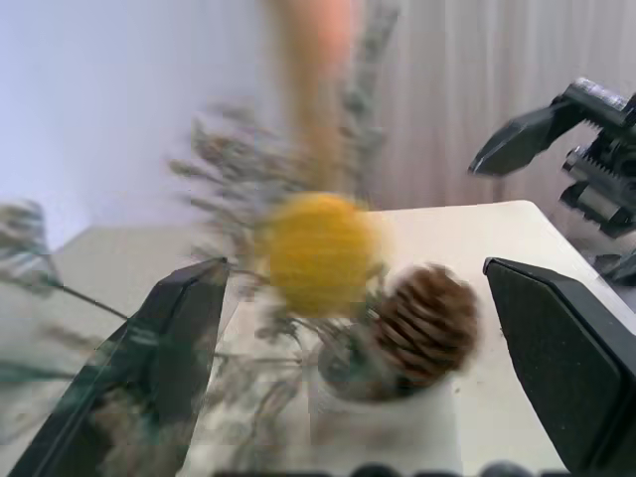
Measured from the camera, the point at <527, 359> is 85 mm away.
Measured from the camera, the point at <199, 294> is 82 mm away.
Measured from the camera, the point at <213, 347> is 91 mm away.
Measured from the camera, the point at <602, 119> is 198 mm away.
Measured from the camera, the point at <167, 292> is 76 mm away.
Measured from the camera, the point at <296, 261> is 108 mm away.
